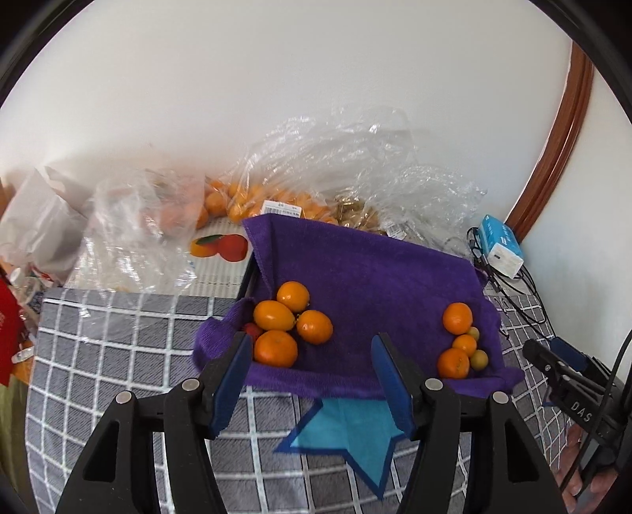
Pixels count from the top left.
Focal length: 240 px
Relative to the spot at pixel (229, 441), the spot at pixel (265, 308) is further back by 6 cm.
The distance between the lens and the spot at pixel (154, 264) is 24 cm.
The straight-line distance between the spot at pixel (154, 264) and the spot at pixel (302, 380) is 20 cm.
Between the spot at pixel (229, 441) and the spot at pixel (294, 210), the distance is 29 cm.
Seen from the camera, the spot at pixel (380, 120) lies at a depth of 33 cm.
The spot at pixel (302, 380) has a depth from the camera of 19 cm.
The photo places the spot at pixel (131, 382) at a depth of 17 cm.
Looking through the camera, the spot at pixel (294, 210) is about 33 cm away.
